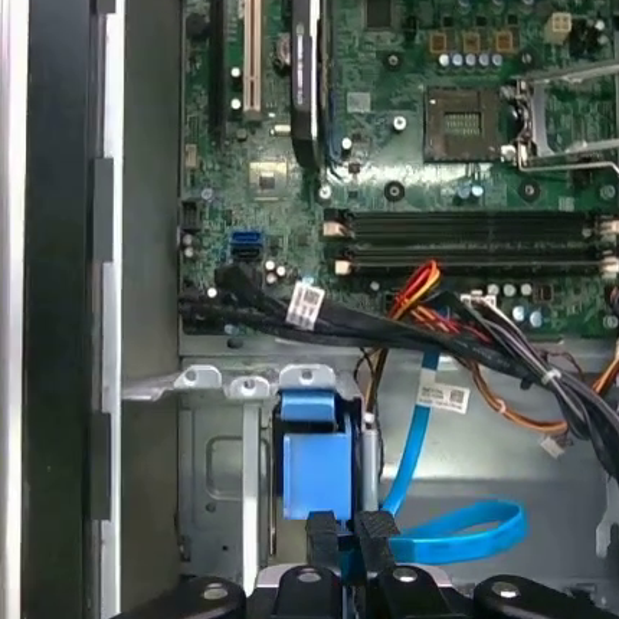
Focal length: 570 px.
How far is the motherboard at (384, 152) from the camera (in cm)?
31.0
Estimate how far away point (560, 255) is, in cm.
30.5
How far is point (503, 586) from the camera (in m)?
0.11
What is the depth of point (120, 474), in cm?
17.1
